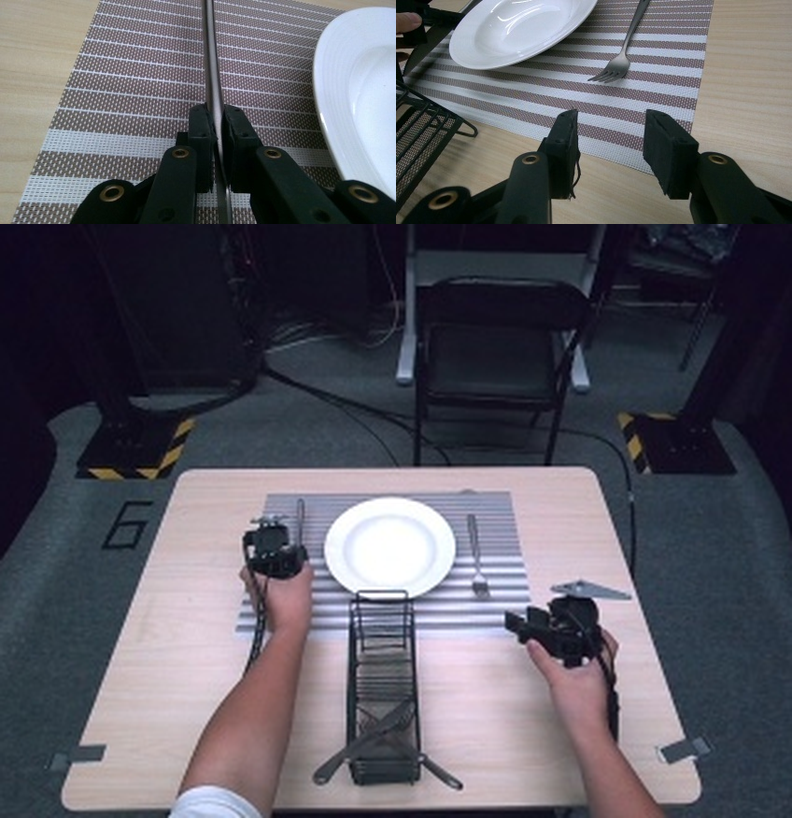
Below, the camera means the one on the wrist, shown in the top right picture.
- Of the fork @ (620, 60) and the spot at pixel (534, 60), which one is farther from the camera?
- the spot at pixel (534, 60)
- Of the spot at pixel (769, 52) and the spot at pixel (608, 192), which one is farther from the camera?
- the spot at pixel (769, 52)
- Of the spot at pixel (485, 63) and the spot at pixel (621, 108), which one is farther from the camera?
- the spot at pixel (485, 63)
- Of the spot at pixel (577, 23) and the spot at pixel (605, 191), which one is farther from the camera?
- the spot at pixel (577, 23)
